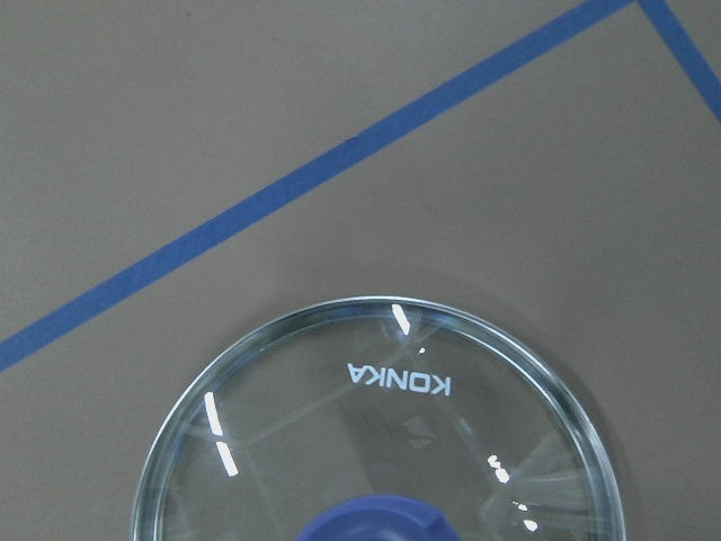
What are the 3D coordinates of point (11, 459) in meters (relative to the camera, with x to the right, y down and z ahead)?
(-0.135, 0.072, 0.201)

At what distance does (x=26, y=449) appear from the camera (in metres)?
0.201

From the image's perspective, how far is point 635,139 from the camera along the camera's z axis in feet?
0.690

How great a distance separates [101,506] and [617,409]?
202mm

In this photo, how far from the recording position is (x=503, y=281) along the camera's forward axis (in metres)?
0.206

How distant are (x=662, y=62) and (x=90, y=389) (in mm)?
264

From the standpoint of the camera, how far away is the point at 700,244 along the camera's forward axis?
0.207m

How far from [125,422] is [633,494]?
0.197 metres

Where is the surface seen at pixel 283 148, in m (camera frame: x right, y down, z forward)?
(-0.031, -0.050, 0.210)

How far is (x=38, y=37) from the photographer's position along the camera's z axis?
0.214 meters

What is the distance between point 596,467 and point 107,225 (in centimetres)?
21.1

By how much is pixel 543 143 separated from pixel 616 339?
0.083 meters

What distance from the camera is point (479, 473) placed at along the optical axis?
0.199 meters

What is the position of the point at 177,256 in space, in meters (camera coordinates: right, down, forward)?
(-0.072, -0.006, 0.207)

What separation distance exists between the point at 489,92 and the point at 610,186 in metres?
0.061

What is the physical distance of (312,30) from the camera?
0.214 m

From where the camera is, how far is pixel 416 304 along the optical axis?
7.97 inches

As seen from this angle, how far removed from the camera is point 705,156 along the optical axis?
8.25 inches
